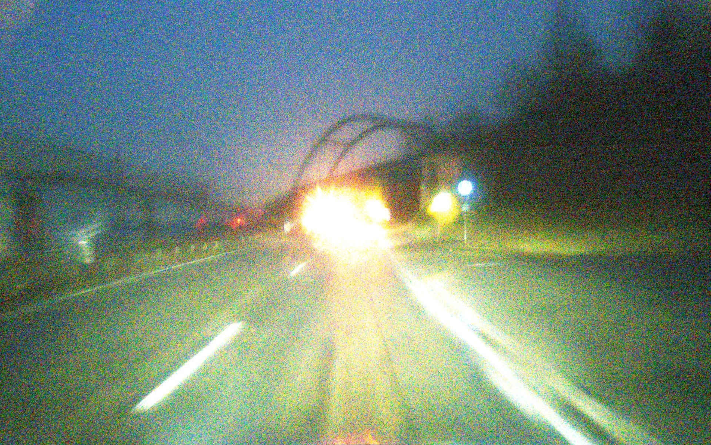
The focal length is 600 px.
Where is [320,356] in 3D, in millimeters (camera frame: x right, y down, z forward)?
(-493, 1591, 7231)

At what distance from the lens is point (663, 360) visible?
6.34 m

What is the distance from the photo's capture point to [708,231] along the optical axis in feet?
55.9

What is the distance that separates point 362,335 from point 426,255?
92.1ft

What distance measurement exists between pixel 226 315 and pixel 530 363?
5231 millimetres

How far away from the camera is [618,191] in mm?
24171

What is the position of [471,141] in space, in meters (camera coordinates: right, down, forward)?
(5.18, -3.43, 27.98)

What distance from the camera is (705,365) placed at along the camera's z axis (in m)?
6.02

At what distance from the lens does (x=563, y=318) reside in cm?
895

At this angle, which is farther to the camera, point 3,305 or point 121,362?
point 3,305

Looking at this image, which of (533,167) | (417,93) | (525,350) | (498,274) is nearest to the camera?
(525,350)

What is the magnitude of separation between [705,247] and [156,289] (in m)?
14.4

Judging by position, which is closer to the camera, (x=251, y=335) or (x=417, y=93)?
(x=251, y=335)

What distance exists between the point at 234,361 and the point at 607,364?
13.5ft

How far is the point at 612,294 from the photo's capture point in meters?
10.6

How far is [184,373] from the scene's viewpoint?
6.34 metres

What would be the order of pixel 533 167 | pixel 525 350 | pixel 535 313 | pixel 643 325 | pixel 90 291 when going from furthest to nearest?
pixel 533 167, pixel 90 291, pixel 535 313, pixel 643 325, pixel 525 350

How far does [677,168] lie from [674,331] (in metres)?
16.6

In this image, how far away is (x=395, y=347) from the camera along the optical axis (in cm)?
783

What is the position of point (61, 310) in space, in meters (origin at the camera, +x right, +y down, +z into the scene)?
(-5.21, 1.51, 10.39)

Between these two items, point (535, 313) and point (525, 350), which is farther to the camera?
point (535, 313)

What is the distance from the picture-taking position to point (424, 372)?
647cm

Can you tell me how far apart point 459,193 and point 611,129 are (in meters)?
7.21
